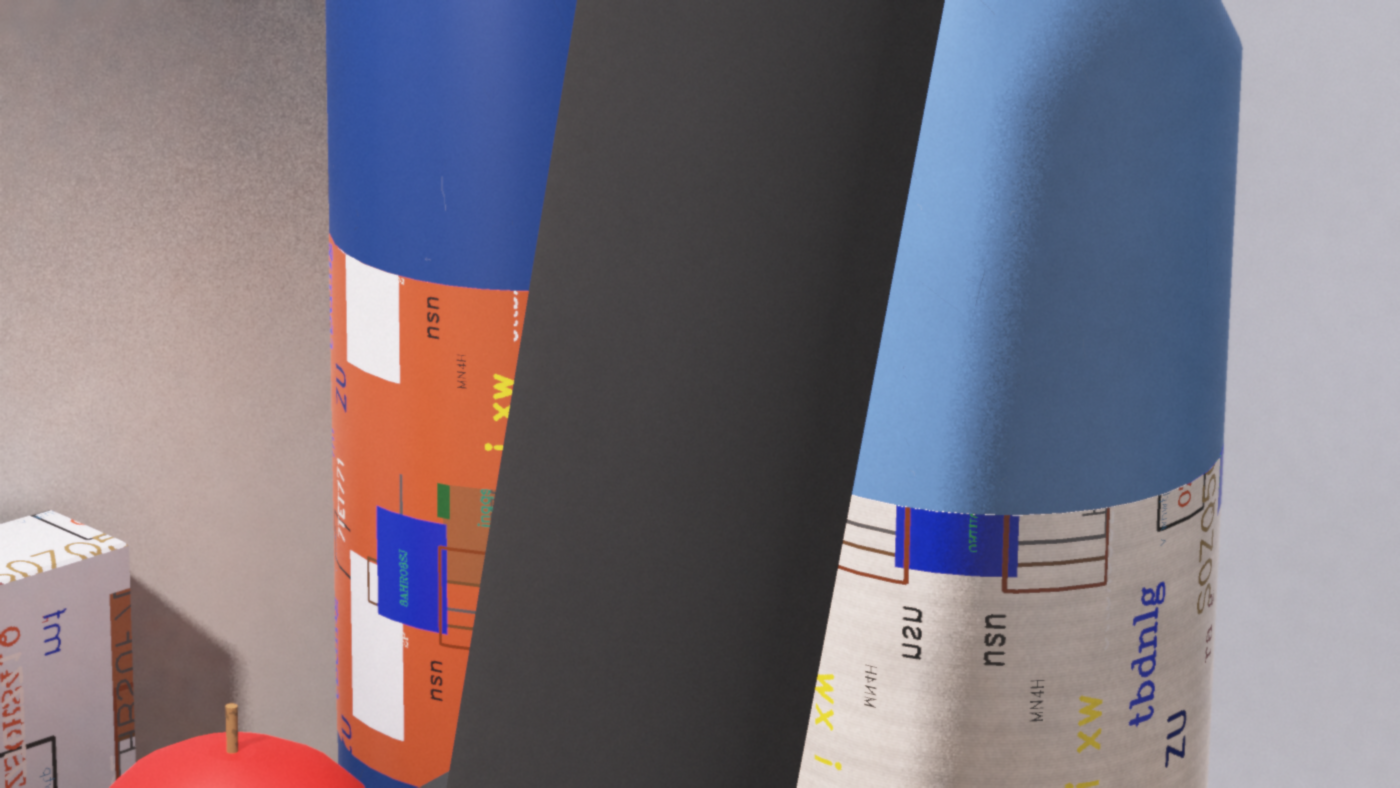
Along the camera's viewing axis, the spot at pixel (1300, 525) is 309 centimetres out.
Along the camera's viewing axis, the spot at pixel (517, 330) is 101 centimetres out.
Along the camera's viewing axis, the spot at pixel (595, 386) is 75 centimetres out.
Along the camera's viewing axis, the spot at pixel (262, 74) is 107 centimetres out.
Along the camera's viewing axis, the spot at pixel (177, 449) is 109 centimetres out.
Along the camera's viewing axis, the spot at pixel (1249, 81) is 407 centimetres out.
In camera coordinates, the spot at pixel (115, 563) has a depth of 105 centimetres.
